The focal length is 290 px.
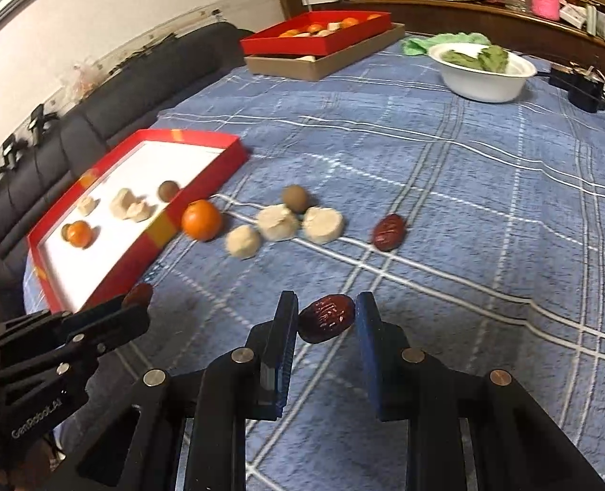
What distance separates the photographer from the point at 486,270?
15.8 centimetres

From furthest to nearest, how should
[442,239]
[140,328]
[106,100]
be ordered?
[106,100] > [442,239] > [140,328]

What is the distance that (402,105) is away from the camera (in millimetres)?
303

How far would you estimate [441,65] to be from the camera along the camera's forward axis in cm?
28.3

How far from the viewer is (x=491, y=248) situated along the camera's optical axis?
0.167 m

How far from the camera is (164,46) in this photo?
3.378ft

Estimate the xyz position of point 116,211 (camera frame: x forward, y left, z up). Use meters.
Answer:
(0.279, 0.210, 0.036)

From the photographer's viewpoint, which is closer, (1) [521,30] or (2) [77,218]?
(2) [77,218]

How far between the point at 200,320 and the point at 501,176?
10.50 inches

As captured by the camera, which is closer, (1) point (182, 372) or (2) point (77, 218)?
(1) point (182, 372)

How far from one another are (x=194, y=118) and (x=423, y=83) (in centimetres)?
37.6

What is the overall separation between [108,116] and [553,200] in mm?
1420

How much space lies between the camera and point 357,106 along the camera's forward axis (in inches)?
12.87

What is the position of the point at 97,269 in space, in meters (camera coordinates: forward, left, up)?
(0.251, 0.215, -0.028)

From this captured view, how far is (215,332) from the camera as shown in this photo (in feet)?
0.596

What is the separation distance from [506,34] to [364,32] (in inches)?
16.29

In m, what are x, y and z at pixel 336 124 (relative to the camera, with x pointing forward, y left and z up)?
(0.309, -0.037, 0.137)

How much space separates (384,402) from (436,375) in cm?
1.6

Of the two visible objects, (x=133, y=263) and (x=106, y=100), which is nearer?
(x=133, y=263)

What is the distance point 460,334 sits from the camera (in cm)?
14.0

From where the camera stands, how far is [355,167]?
250 mm

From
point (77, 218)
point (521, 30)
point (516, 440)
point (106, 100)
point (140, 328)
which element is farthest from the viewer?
point (106, 100)

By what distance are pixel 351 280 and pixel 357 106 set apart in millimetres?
244
